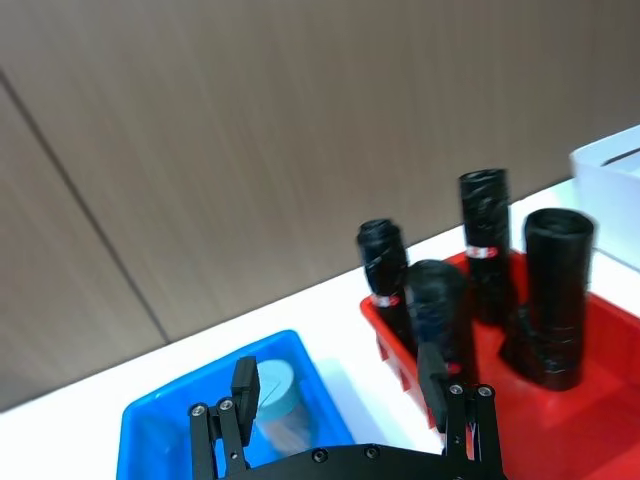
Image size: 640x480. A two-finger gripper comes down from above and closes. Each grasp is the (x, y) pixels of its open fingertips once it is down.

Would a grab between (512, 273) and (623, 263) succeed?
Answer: Yes

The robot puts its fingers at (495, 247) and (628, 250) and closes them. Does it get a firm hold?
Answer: Yes

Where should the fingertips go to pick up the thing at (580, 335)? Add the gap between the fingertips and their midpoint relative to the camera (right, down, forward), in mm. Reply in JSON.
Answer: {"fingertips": [[499, 246], [625, 273]], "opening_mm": 86, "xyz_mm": [174, 17, 291]}

